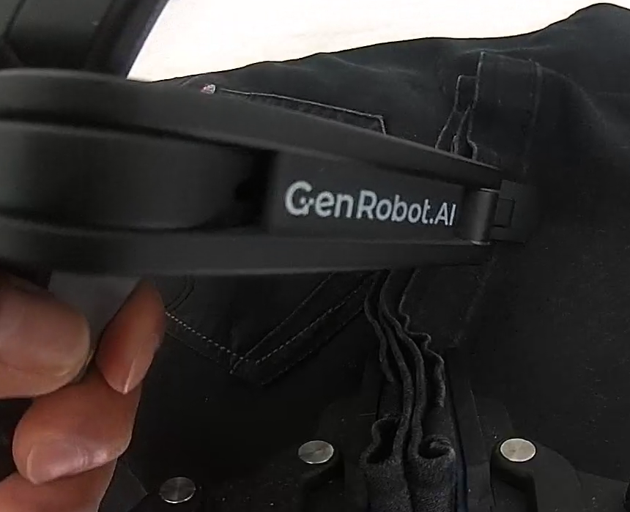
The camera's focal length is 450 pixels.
(1) Depth reading at the point at (262,343) (mm)? Roughly is fine. Don't use digits.
Solution: One hundred seventy millimetres.
(2) What's the depth to the point at (584,182) (mm)? Roughly is fine. Don't use digits.
Solution: One hundred fifty millimetres.
(3) How far is the point at (502,476) away from the point at (262,343) (mm)? Roughly is fine. Don't use digits.
Solution: One hundred eleven millimetres.
(4) Depth estimate for the point at (502,476), please. (in mm) Roughly is fine. Don't use digits.
Solution: Seventy-four millimetres.
(5) how far away is the point at (211,421) from the point at (584,182)
(in mm) Roughly is fine. Don't use digits.
Solution: One hundred seventy-two millimetres.
(6) How much extra depth does the point at (603,165) have over the point at (521,469) (mm)? Roughly is fine. Don't use digits.
Solution: Seventy-six millimetres.
(7) Determine whether the point at (561,269) is located at a distance greater than 300 millimetres from the camera. Write 1 for yes and 0 for no.
Solution: 0
(8) Compute the depth of the point at (211,421) in camera coordinates. (in mm) Roughly is fine. Don't use digits.
Solution: One hundred sixty-six millimetres.
